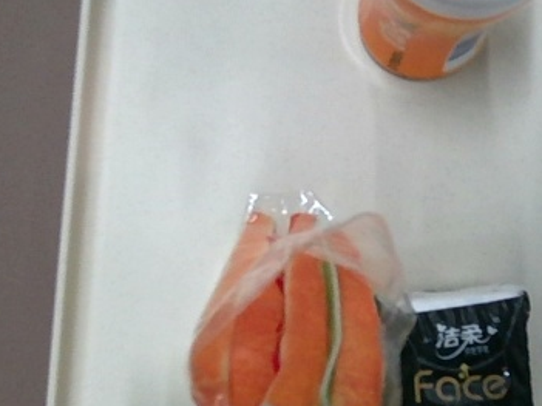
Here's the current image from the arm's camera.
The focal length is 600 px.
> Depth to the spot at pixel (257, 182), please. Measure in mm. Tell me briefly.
236 mm, roughly.
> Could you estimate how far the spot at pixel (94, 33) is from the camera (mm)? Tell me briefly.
It's 243 mm away.
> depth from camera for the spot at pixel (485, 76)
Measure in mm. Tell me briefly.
It's roughly 235 mm from the lens.
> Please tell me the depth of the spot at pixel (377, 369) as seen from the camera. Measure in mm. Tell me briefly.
Estimated at 147 mm.
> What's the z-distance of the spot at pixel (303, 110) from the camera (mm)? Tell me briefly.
Roughly 238 mm.
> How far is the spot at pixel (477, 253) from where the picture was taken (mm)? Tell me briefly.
I'd estimate 229 mm.
